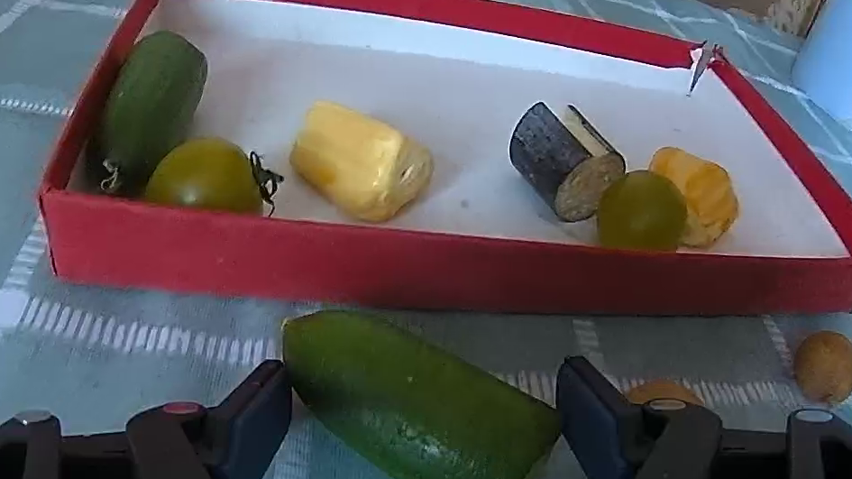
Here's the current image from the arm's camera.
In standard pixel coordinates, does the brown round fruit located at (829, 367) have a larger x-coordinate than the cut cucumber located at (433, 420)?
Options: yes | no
yes
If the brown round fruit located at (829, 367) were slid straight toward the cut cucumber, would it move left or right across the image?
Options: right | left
left
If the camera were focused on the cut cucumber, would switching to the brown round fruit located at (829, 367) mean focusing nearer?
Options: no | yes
no
